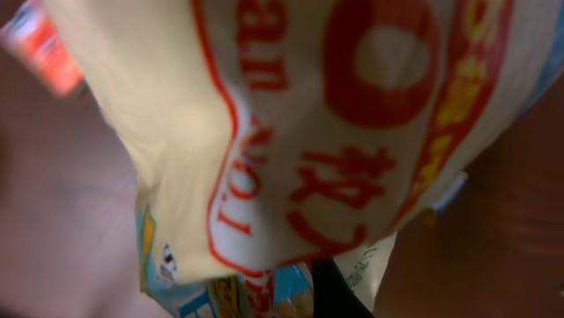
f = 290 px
**depth from camera for the spot at (25, 283)
Roughly is fine. Tell me briefly.**
31cm.

**Work out how far the spot at (120, 153) is from the camera's viewpoint. Roughly is fine. Tell me briefly.**
30cm.

**what depth is the spot at (97, 243) at
Roughly is fine. Tell me briefly.**
The spot at (97, 243) sits about 31cm away.

**How far back from the lens is the spot at (100, 272)? Roughly is fine. Tell me briefly.**
The depth is 32cm.

**Range to the spot at (75, 142)? Roughly is fine. Tell me briefly.**
It's roughly 29cm from the lens.

**What's the camera depth reading for the spot at (97, 239)? Roughly is fine. Tell me briefly.**
The spot at (97, 239) sits about 31cm away.

